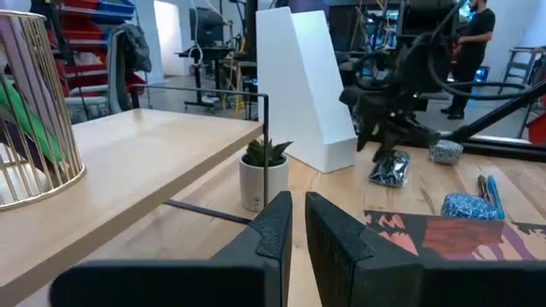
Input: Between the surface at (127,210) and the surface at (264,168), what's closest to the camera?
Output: The surface at (127,210)
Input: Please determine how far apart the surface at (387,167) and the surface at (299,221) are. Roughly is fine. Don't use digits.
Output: Twenty-five centimetres
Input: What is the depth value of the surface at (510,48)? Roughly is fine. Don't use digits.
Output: Four hundred ten centimetres
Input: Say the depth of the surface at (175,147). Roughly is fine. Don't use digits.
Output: Twenty-six centimetres
